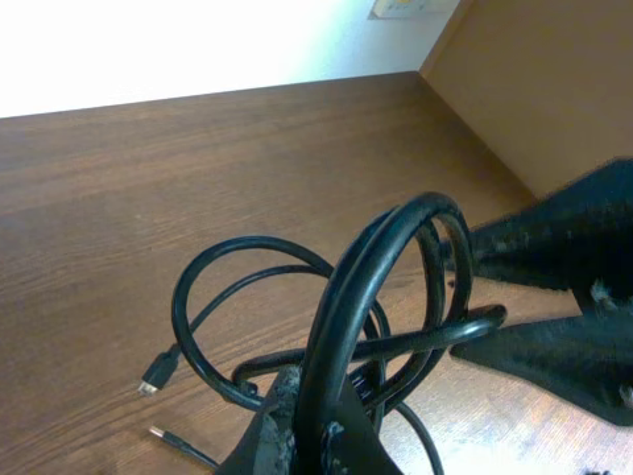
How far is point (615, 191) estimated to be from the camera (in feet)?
0.498

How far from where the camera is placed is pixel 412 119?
0.860m

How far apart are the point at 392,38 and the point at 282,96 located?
27.0 centimetres

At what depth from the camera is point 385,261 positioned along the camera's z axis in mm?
83

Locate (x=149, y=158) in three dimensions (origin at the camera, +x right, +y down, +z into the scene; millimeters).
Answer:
(-225, -106, 580)

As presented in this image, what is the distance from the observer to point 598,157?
0.754m

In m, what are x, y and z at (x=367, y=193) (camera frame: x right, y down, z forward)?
(0.081, -0.071, 0.687)

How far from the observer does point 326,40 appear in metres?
0.745

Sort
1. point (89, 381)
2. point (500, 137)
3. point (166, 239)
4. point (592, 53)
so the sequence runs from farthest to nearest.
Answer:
point (500, 137), point (592, 53), point (166, 239), point (89, 381)

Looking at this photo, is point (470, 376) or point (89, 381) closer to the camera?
point (89, 381)

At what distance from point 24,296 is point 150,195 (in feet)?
0.597

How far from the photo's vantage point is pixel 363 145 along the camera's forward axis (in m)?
0.756

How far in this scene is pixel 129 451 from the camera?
1.255 feet

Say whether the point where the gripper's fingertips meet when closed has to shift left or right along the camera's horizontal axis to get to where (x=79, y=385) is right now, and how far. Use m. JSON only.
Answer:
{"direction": "left", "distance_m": 0.221}

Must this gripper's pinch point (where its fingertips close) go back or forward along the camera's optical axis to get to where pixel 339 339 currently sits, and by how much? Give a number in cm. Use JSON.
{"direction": "back", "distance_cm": 1.8}

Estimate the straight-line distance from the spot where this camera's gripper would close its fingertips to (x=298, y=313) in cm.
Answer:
43.1

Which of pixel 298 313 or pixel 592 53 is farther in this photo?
pixel 592 53

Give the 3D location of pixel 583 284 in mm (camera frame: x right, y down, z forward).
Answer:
(115, 20, 182)

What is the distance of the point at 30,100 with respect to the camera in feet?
1.779

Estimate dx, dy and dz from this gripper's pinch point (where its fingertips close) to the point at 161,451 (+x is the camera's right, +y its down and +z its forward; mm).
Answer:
(-142, 163, 296)

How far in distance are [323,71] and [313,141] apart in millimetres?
180

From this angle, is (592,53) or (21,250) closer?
(21,250)

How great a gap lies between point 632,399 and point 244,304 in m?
0.409

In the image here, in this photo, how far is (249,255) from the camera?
54.4 centimetres

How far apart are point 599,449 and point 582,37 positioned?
0.653 meters

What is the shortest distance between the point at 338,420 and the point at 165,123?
631 millimetres

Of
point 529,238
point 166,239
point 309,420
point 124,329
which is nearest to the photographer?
point 309,420
